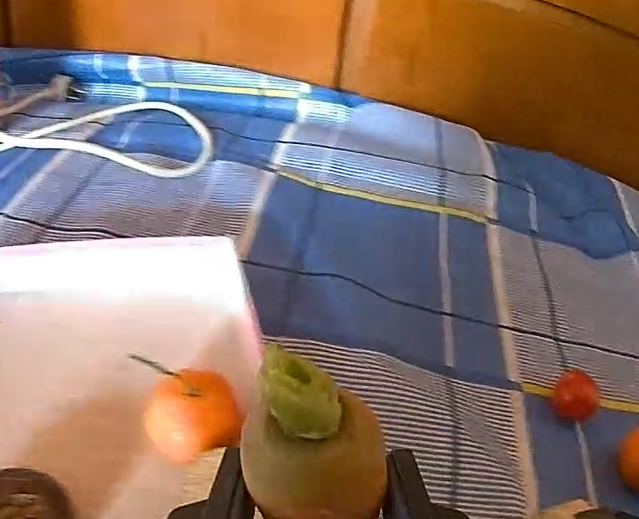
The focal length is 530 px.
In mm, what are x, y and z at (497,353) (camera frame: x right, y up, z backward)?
(106, -54, -297)

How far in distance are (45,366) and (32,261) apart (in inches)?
2.44

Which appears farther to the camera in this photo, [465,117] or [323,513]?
[465,117]

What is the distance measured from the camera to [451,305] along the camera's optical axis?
323 millimetres

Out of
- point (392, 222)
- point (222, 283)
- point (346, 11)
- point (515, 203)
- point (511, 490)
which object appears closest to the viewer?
point (511, 490)

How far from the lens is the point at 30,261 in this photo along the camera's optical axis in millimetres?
256

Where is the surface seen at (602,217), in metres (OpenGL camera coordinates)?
(0.247, 0.043, -0.416)

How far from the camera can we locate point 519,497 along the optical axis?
219 millimetres

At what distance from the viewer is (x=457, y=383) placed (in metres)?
0.27

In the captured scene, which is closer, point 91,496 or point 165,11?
point 91,496

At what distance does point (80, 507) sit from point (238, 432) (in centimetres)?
7.4

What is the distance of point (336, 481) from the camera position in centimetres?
9.3

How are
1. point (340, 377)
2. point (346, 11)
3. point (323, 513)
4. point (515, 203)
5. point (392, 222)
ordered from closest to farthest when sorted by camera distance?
1. point (323, 513)
2. point (340, 377)
3. point (392, 222)
4. point (515, 203)
5. point (346, 11)

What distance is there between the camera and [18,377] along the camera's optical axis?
222 mm

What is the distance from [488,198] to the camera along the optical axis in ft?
1.36

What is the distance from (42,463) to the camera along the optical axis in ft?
0.62

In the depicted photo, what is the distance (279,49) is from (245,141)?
0.418 ft

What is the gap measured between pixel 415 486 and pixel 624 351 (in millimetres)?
291

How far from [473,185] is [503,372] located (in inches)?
7.27

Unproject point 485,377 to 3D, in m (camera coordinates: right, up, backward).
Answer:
(0.094, -0.065, -0.280)

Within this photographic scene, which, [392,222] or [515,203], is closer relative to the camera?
[392,222]

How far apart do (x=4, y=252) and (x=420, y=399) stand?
0.24 meters

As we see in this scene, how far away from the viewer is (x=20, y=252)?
0.831 feet
